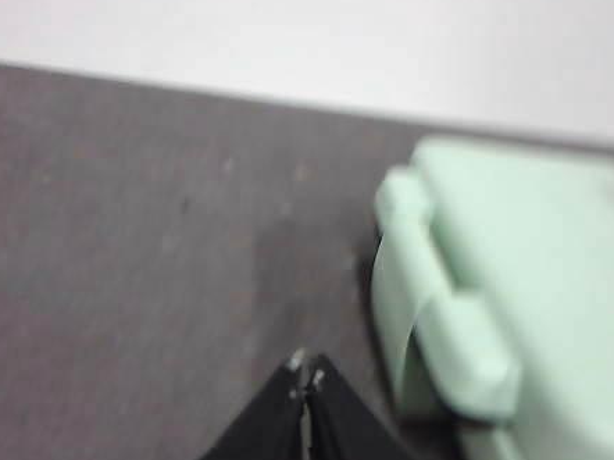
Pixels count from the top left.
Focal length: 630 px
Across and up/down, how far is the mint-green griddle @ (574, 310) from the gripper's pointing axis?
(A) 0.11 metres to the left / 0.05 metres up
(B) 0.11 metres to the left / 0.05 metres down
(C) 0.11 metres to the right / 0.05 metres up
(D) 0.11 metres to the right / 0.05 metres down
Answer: D
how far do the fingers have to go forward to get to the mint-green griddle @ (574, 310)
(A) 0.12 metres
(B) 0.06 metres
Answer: A
